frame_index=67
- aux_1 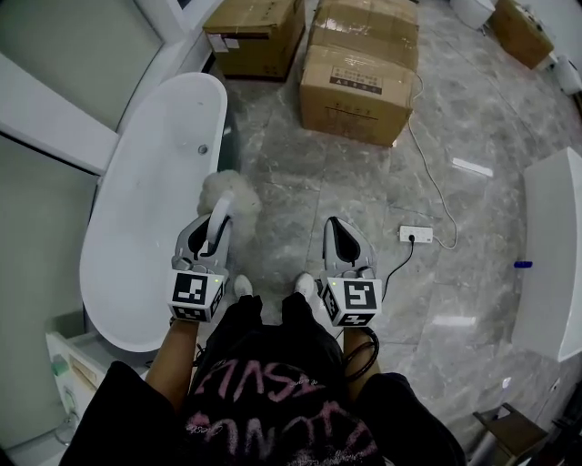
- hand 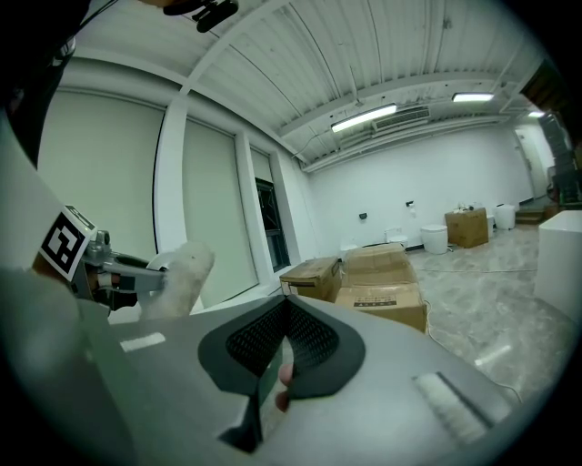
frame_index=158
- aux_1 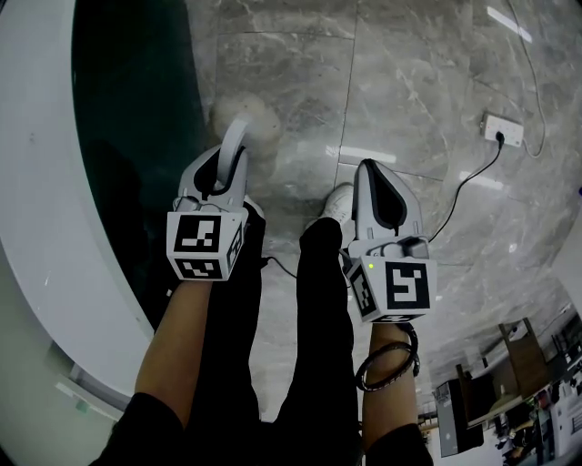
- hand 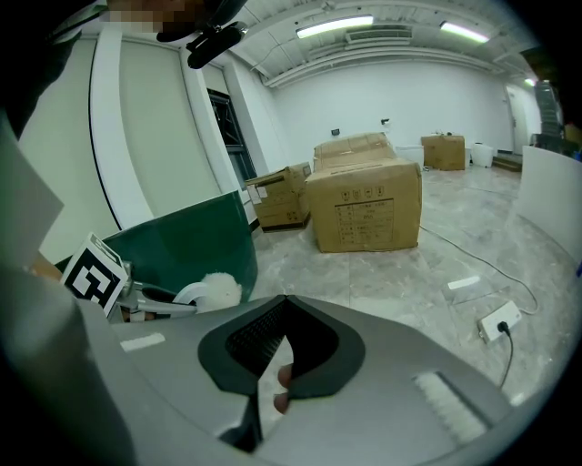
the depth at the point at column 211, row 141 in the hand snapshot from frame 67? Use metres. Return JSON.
{"estimate_m": 1.354}
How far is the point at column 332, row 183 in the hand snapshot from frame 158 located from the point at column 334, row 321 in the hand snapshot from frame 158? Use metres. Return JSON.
{"estimate_m": 0.611}
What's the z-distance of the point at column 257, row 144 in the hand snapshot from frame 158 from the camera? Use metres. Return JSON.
{"estimate_m": 1.756}
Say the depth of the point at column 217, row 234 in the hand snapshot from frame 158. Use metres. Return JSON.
{"estimate_m": 0.474}
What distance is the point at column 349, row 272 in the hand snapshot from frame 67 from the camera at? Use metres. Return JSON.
{"estimate_m": 1.032}
